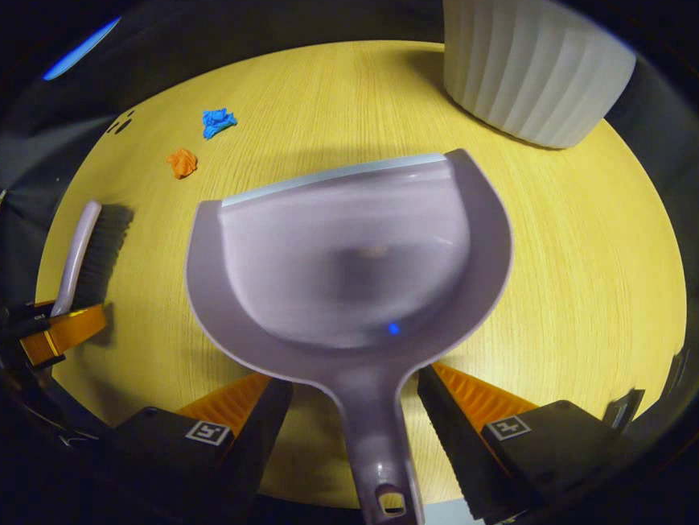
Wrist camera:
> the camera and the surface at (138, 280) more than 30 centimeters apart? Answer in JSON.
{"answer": false}
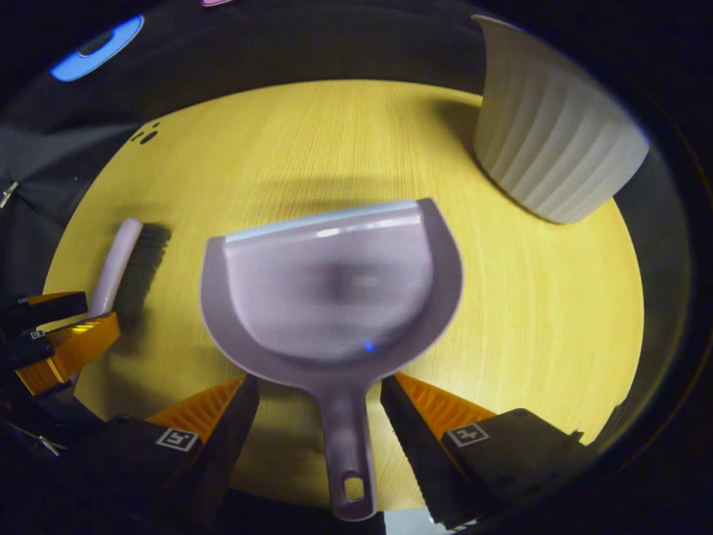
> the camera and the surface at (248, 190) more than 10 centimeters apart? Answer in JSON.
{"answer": true}
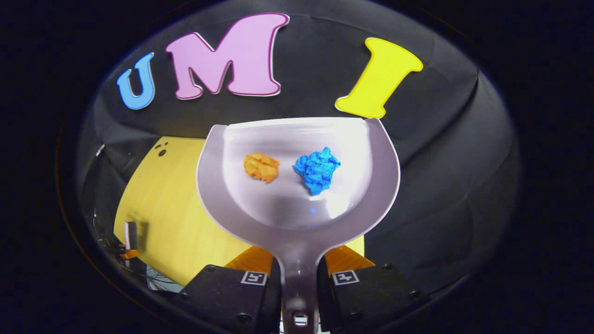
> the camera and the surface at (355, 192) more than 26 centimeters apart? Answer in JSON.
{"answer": false}
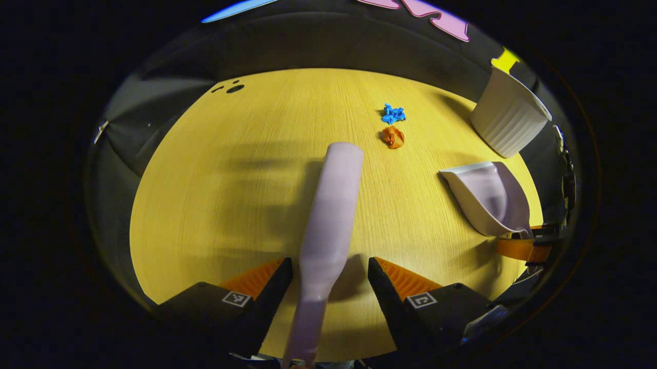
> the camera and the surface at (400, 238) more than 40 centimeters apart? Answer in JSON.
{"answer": false}
